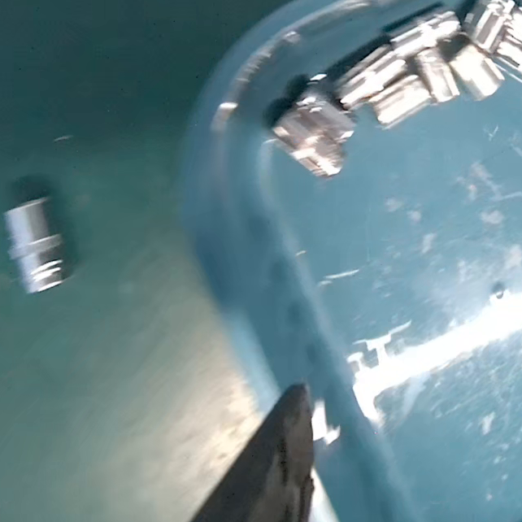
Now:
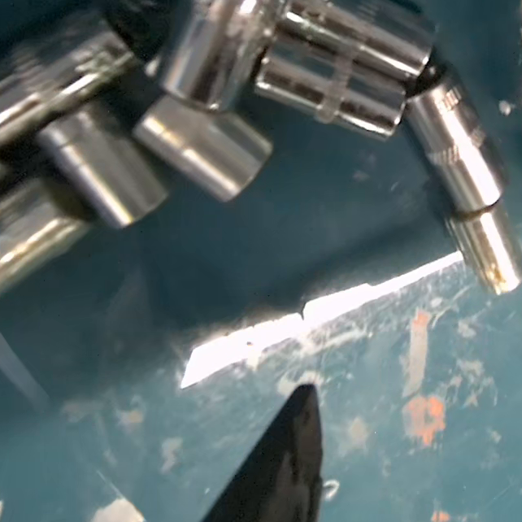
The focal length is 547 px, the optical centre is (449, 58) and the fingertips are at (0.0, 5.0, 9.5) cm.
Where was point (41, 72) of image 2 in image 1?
[427, 27]
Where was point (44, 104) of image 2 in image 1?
[424, 41]
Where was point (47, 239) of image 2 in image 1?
[417, 101]
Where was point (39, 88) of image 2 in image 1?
[425, 33]
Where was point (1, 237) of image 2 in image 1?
[400, 98]
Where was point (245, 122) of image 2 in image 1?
[494, 62]
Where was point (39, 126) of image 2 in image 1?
[419, 51]
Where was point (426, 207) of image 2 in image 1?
out of view
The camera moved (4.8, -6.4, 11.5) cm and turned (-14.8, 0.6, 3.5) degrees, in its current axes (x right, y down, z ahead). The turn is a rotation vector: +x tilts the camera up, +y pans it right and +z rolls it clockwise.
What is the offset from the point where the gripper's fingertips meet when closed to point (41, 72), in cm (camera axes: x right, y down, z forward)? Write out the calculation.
In image 1: (427, 27)
Lens distortion: small
With the camera's turn undone = (427, 27) rotated by (14.8, -0.6, -3.5) degrees = (414, -118)
Disparity in x = 414 − 41 = 373 px
Pixels from centre = 414 − 449 = -35 px
Depth = (focal length × move right − pixels from centre × move ahead) / disparity = (547 × 4.8 − (-35) × 11.5) / 373 = (2625.6 − (-402.5)) / 373 = 3028.1 / 373 = 8.1 cm
Right of the camera = (x − centre x) × depth / focal length = (41 − 449) × 8.1 / 547 = -6.0 cm
Down from the camera = (y − centre y) × depth / focal length = (72 − 58) × 8.1 / 547 = 0.2 cm
From the fingertips = (right, down, depth) − fingertips = (-6.0, 0.2, 8.1) − (0.0, 5.0, 9.5) = (-6.0, -4.8, -1.4) cm
If I closed now, would that point be between the fingertips? no
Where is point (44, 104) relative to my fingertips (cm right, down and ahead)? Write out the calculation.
In image 1: (424, 41)
Lens distortion: small
With the camera's turn undone = (424, 41) rotated by (14.8, -0.6, -3.5) degrees = (412, -103)
Disparity in x = 412 − 44 = 368 px
Pixels from centre = 412 − 449 = -37 px
Depth = (focal length × move right − pixels from centre × move ahead) / disparity = (547 × 4.8 − (-37) × 11.5) / 368 = (2625.6 − (-425.5)) / 368 = 3051.1 / 368 = 8.3 cm
Right of the camera = (x − centre x) × depth / focal length = (44 − 449) × 8.3 / 547 = -6.1 cm
Down from the camera = (y − centre y) × depth / focal length = (104 − 58) × 8.3 / 547 = 0.7 cm
From the fingertips = (right, down, depth) − fingertips = (-6.1, 0.7, 8.3) − (0.0, 5.0, 9.5) = (-6.1, -4.3, -1.2) cm
If I closed now, would that point be between the fingertips? no
